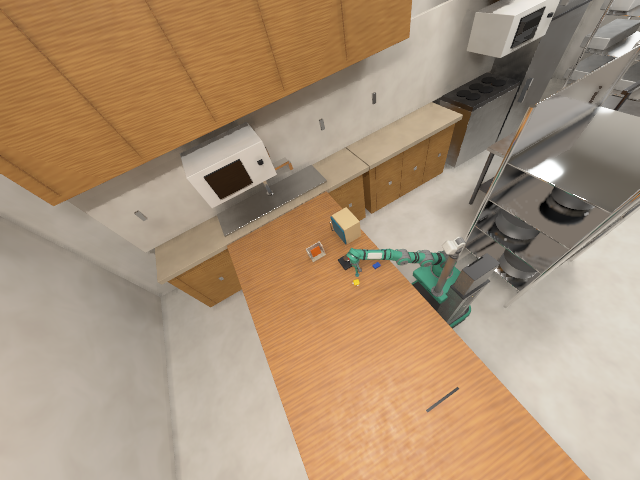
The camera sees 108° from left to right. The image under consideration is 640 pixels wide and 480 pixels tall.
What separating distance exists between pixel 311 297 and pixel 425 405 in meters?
1.037

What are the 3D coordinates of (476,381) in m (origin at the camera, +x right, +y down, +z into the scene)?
(0.953, 0.862, 1.434)

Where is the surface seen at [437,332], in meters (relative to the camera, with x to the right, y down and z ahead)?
(0.813, 0.640, 1.630)

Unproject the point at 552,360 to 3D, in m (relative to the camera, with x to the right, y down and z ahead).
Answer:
(2.109, 1.093, 2.136)

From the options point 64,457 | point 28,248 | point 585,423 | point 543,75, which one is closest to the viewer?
point 64,457

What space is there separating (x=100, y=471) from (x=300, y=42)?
3468mm

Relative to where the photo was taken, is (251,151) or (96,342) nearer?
(251,151)

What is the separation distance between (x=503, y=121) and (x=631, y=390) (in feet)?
11.077

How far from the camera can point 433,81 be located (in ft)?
9.927

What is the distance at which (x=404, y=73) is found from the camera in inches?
108.36

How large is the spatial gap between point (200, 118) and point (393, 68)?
7.167ft

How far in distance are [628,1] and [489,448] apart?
4799 mm

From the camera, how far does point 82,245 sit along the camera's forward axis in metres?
2.492

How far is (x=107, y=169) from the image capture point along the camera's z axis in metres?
1.699

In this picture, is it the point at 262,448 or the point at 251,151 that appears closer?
the point at 251,151

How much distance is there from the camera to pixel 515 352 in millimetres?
2226

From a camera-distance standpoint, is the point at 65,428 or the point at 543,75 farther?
the point at 543,75

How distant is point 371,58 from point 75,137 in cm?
261.6

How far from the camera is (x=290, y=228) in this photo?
247.1cm

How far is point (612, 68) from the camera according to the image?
1525 millimetres

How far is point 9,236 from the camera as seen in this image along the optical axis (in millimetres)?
1998

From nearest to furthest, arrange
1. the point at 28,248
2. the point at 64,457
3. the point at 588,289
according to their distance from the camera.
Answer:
the point at 64,457 → the point at 28,248 → the point at 588,289

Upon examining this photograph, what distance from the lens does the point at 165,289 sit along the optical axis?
135.06 inches
